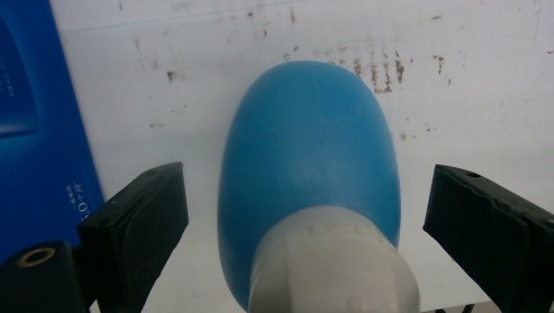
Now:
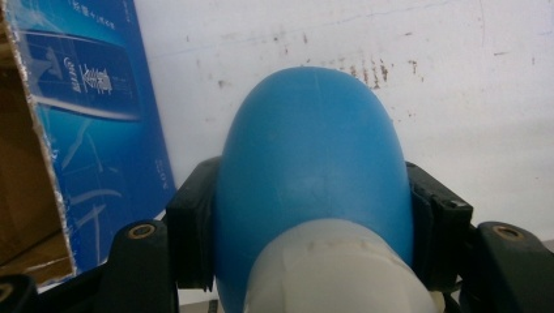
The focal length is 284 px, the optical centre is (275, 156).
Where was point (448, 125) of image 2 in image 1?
[477, 145]
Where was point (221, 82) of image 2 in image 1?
[171, 74]
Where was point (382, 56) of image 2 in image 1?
[398, 48]
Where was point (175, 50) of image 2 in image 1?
[103, 22]
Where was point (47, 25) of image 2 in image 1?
out of view
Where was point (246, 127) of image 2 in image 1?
on the gripper
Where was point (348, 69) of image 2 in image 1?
[350, 64]
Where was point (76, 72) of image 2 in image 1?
out of view
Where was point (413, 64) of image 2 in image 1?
[439, 61]
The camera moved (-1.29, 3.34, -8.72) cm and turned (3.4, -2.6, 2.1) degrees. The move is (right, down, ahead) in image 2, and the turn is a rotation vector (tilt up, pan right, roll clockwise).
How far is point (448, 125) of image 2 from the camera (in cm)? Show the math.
Same point in image 1: (477, 145)
Lens distortion: small
Corrected for the turn = (477, 145) rotated by (-3.4, 2.6, -2.1) degrees = (497, 154)
Disparity in x = 497 - 448 = 49 px
Pixels from centre = 497 - 275 = 222 px
Depth = (focal length × move right - pixels from centre × move ahead) / disparity = (284 × (-1.29) - 222 × (-8.72)) / 49 = (-366.36 - (-1935.84)) / 49 = 1569.48 / 49 = 32.0 cm
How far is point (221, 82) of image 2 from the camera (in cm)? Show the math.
Same point in image 1: (171, 74)
Lens distortion: small
Corrected for the turn = (171, 74) rotated by (-3.4, 2.6, -2.1) degrees = (184, 97)
Disparity in x = 184 - 221 = -37 px
Pixels from centre = 184 - 275 = -91 px
Depth = (focal length × move right - pixels from centre × move ahead) / disparity = (284 × (-1.29) - (-91) × (-8.72)) / (-37) = (-366.36 - 793.52) / (-37) = -1159.88 / (-37) = 31.3 cm
